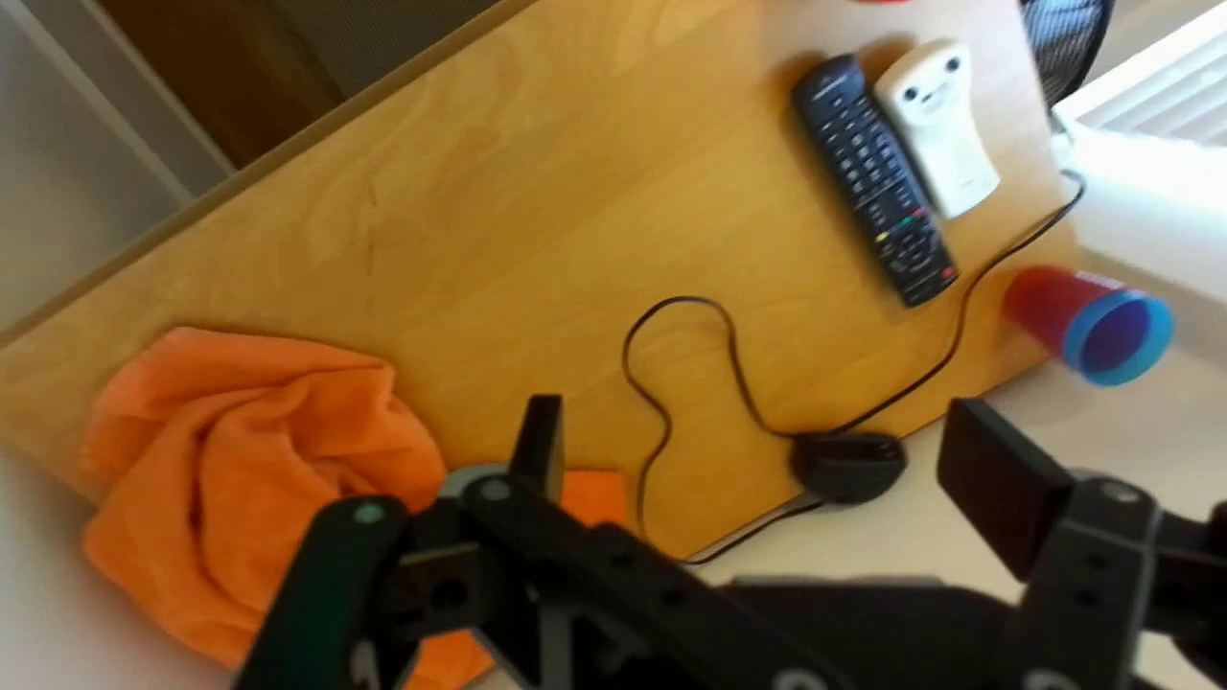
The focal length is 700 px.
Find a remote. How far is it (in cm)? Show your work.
Location: (854, 140)
Edges: (847, 197), (908, 165)
Size in the image = √((908 - 847)² + (197 - 165)²) = 69 px
True size ≈ 4.9 cm
Depth = focal length × true size / size in the image = 700 × 4.9 / 69 = 49.7 cm
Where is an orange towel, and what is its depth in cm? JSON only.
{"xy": [253, 427], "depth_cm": 49.7}
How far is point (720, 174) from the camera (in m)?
0.518
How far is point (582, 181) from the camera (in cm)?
50.4
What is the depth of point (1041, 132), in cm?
54.1
